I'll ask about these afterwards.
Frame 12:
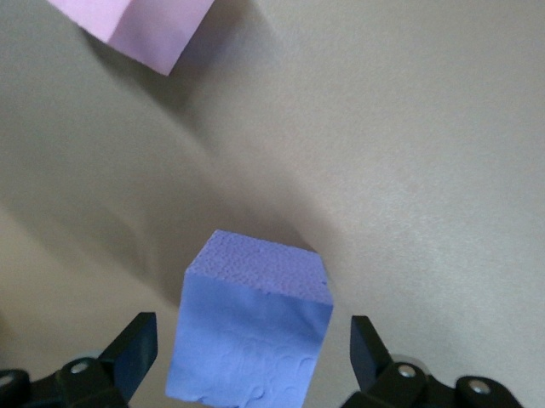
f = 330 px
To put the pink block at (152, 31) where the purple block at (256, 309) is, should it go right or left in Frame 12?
right
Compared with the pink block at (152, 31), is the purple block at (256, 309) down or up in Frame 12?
down
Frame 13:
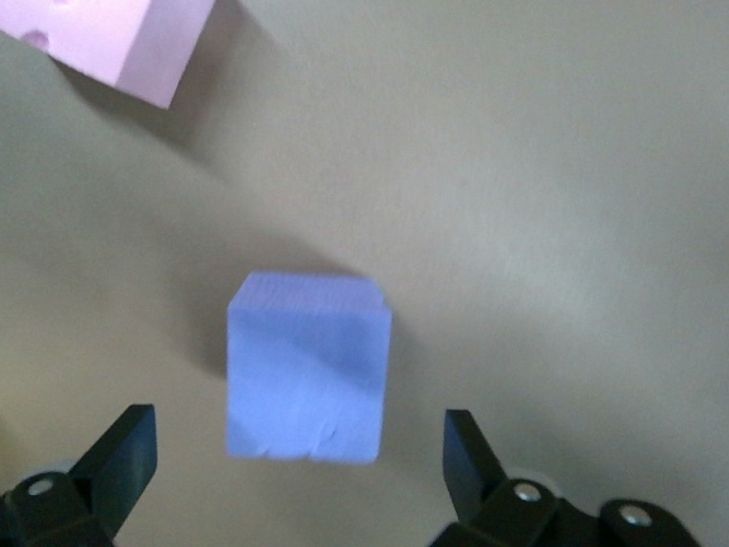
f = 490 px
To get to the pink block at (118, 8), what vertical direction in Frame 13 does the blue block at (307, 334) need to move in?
up
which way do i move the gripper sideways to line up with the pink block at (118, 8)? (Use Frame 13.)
left
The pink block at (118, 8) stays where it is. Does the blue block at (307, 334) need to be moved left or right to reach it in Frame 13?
left
